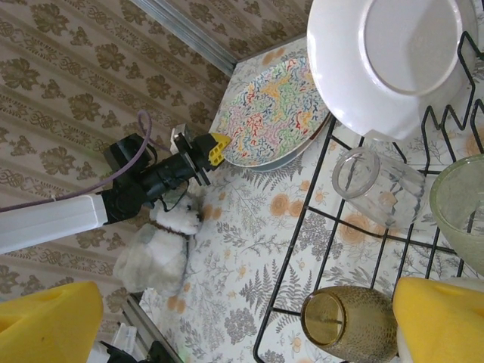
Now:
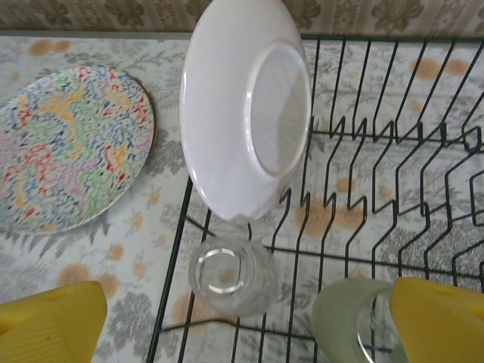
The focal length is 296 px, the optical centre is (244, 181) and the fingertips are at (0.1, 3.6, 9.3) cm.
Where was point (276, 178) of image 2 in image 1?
[410, 96]
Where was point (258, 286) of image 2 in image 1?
[386, 184]
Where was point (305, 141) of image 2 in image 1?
[456, 61]
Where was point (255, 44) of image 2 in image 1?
out of view
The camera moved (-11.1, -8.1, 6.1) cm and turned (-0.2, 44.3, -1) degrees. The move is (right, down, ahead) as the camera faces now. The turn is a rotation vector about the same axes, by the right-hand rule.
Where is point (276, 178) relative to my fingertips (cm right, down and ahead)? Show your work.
In image 1: (410, 96)
Lens distortion: small
Without the rotation = (410, 96) rotated by (0.2, -44.3, 1) degrees = (166, 104)
Parallax in x = 166 − 276 = -110 px
Pixels from centre = 166 − 244 = -78 px
Depth = (focal length × move right − pixels from centre × move ahead) / parallax = (296 × (-11.1) − (-78) × 6.1) / (-110) = (-3285.6 − (-475.8)) / (-110) = -2809.8 / (-110) = 25.5 cm
Right of the camera = (x − centre x) × depth / focal length = (276 − 244) × 25.5 / 296 = 2.8 cm
Down from the camera = (y − centre y) × depth / focal length = (178 − 181) × 25.5 / 296 = -0.3 cm
From the fingertips = (right, down, depth) − fingertips = (2.8, -0.3, 25.5) − (0.1, 3.6, 9.3) = (2.7, -3.9, 16.2) cm
Between the fingers? no
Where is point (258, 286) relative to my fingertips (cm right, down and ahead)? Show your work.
In image 1: (386, 184)
Lens distortion: small
Without the rotation = (386, 184) rotated by (0.2, -44.3, 1) degrees = (144, 183)
Parallax in x = 144 − 258 = -114 px
Pixels from centre = 144 − 244 = -100 px
Depth = (focal length × move right − pixels from centre × move ahead) / parallax = (296 × (-11.1) − (-100) × 6.1) / (-114) = (-3285.6 − (-610)) / (-114) = -2675.6 / (-114) = 23.5 cm
Right of the camera = (x − centre x) × depth / focal length = (258 − 244) × 23.5 / 296 = 1.1 cm
Down from the camera = (y − centre y) × depth / focal length = (286 − 181) × 23.5 / 296 = 8.3 cm
From the fingertips = (right, down, depth) − fingertips = (1.1, 8.3, 23.5) − (0.1, 3.6, 9.3) = (1.0, 4.7, 14.2) cm
Between the fingers? no
